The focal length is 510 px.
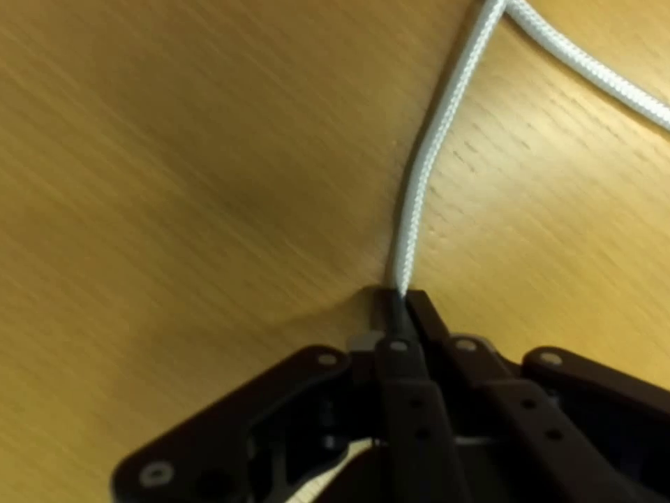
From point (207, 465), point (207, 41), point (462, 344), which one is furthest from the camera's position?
point (207, 41)

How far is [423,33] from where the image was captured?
0.171m

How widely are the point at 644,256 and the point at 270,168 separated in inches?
5.30

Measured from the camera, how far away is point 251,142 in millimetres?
171

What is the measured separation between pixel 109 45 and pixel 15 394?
0.407ft

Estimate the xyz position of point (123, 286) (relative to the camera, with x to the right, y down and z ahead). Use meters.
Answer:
(-0.073, 0.012, 0.173)

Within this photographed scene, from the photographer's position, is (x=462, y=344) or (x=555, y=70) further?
(x=555, y=70)

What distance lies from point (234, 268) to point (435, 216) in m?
0.072

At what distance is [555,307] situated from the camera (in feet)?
0.611

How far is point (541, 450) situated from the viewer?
0.283 feet

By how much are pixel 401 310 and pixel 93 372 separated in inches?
4.31

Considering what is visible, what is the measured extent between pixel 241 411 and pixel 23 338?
0.116m

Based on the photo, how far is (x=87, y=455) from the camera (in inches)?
7.11

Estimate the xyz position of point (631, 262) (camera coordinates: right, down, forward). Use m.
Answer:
(0.104, 0.004, 0.186)

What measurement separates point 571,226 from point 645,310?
4.2 cm

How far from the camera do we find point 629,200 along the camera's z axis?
18.3 cm

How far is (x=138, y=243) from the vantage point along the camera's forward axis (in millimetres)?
172

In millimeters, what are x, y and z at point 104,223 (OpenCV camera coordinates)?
(-78, -9, 170)

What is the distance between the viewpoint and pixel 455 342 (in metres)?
0.132

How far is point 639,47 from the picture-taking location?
0.176 meters

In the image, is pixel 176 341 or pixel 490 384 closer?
pixel 490 384

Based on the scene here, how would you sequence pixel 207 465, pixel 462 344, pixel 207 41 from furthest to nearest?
pixel 207 41, pixel 462 344, pixel 207 465
